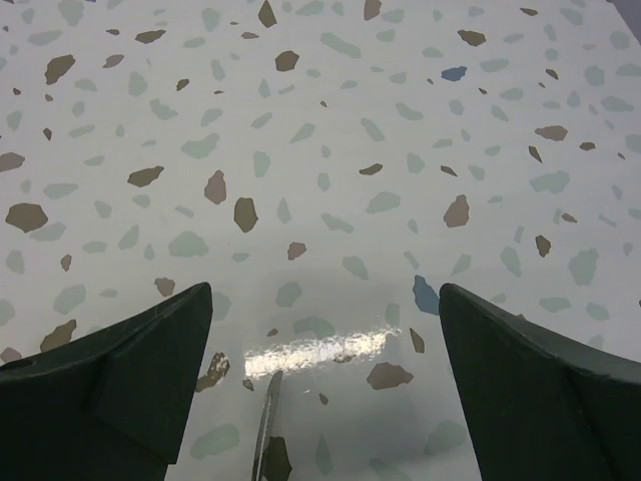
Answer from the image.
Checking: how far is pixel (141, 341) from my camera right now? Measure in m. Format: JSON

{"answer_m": 0.094}

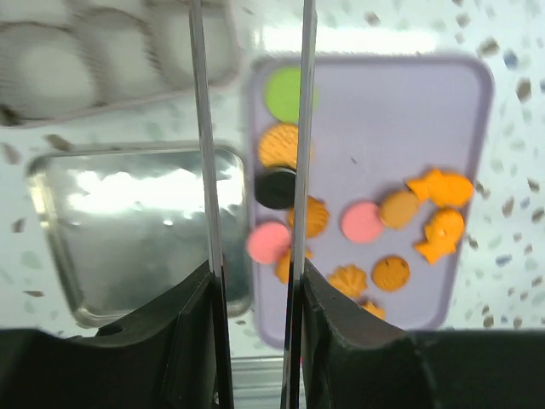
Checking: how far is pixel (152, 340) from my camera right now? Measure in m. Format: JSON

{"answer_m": 0.061}

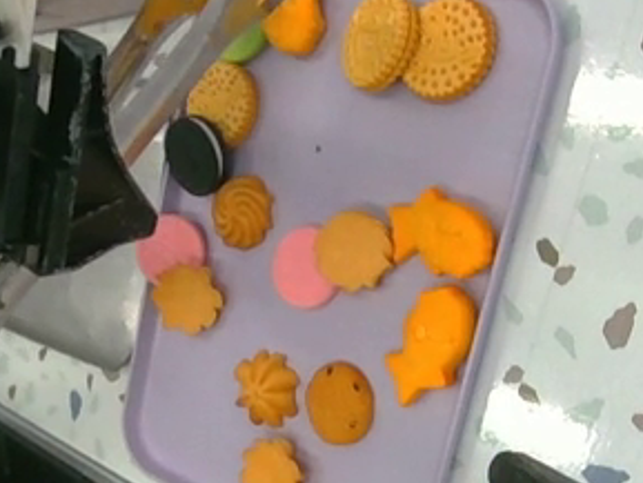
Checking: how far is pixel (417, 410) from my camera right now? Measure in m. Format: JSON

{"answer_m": 0.435}

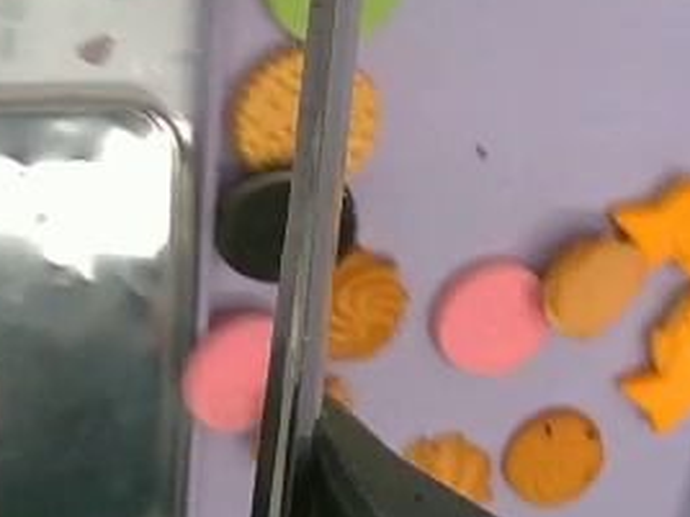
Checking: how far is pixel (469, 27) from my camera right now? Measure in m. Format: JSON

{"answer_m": 0.337}

